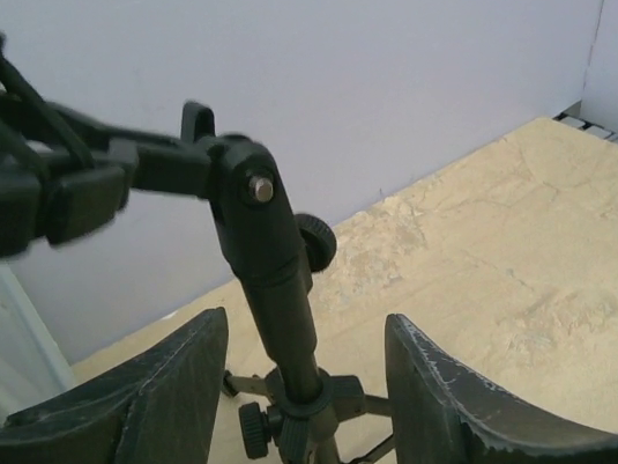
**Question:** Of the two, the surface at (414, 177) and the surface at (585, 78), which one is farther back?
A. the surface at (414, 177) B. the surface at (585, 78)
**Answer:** B

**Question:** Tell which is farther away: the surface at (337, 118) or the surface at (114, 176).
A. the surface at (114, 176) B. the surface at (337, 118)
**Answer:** B

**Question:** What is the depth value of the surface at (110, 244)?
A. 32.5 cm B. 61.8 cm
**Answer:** A

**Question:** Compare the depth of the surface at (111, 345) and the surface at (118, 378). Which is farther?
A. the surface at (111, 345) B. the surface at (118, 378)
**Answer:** A

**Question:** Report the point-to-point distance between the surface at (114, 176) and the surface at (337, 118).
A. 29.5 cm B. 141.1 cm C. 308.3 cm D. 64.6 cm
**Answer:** A

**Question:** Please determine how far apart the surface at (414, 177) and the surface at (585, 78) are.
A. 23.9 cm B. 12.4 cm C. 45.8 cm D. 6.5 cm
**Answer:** A

